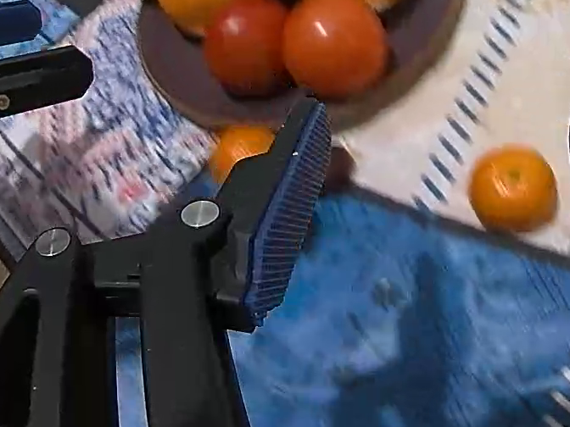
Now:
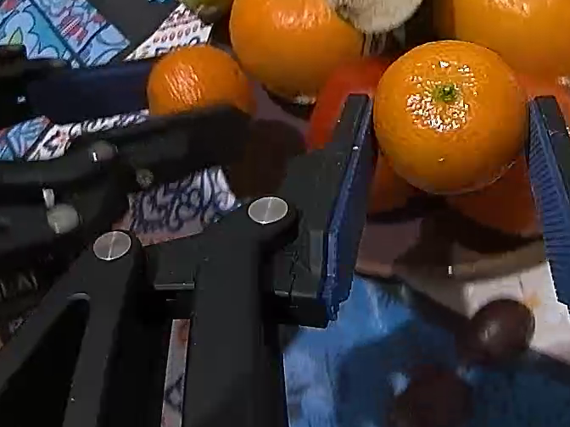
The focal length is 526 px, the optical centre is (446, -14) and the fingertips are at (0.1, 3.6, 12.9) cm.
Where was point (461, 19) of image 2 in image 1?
out of view
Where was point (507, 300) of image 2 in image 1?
[336, 149]
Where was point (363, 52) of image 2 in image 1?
out of view
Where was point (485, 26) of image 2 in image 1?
out of view
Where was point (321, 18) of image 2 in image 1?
out of view
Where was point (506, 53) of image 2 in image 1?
out of view
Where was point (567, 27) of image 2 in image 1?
out of view
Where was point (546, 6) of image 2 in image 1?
out of view
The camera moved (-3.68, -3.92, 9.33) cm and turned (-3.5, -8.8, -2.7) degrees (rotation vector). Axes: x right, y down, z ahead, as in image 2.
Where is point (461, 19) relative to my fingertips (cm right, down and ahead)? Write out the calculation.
Match in image 1: out of view, so can't triangulate
Depth by eye: about 17.0 cm
Right of the camera = (x - centre x) * depth / focal length = (461 - 446) * 17.0 / 526 = 0.5 cm
Down from the camera = (y - centre y) * depth / focal length = (19 - (-14)) * 17.0 / 526 = 1.1 cm
From the fingertips = (right, down, depth) - fingertips = (0.5, 1.1, 17.0) - (0.1, 3.6, 12.9) = (0.4, -2.5, 4.1) cm
If I closed now, would that point be between the fingertips? no
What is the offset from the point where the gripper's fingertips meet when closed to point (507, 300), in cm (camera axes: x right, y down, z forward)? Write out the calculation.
Match in image 1: (336, 149)
Lens distortion: too large to triangulate
Depth by eye: about 13.7 cm
Right of the camera: about 1.8 cm
Down from the camera: about 9.5 cm
From the fingertips = (right, down, depth) - fingertips = (1.8, 9.5, 13.7) - (0.1, 3.6, 12.9) = (1.7, 5.9, 0.8) cm
If I closed now, would that point be between the fingertips? no
